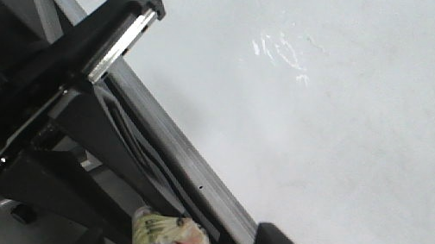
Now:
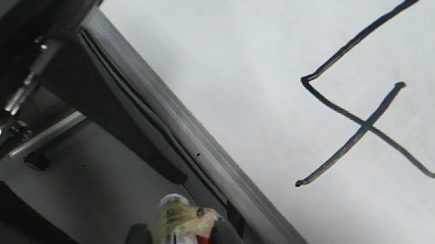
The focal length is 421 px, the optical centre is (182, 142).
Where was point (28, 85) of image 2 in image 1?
moved
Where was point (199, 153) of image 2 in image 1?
[202, 186]
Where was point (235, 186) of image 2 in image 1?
[231, 216]
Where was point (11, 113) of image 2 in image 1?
moved
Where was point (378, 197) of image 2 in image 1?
[351, 226]
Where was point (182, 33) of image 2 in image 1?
[197, 86]
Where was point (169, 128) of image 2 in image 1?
[177, 164]
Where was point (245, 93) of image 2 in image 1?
[246, 137]
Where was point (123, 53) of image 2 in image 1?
[144, 100]
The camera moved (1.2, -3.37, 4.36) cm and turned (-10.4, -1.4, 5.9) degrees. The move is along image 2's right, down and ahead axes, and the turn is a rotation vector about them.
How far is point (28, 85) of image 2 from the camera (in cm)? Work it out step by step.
Same point in image 1: it moved, so can't triangulate
Depth: about 16.7 cm
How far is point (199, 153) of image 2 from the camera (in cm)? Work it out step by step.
Same point in image 1: (202, 186)
Lens distortion: small
Without the rotation = (202, 186) rotated by (10.4, 1.4, -5.9) degrees = (213, 107)
Disparity in y = 107 - 153 = -46 px
Pixels from centre = 107 - 142 = -35 px
Depth = (focal length * move down - pixels from centre * move ahead) / disparity = (421 * (-3.37) - (-35) * 4.36) / (-46) = (-1418.77 - (-152.6)) / (-46) = -1266.17 / (-46) = 27.5 cm
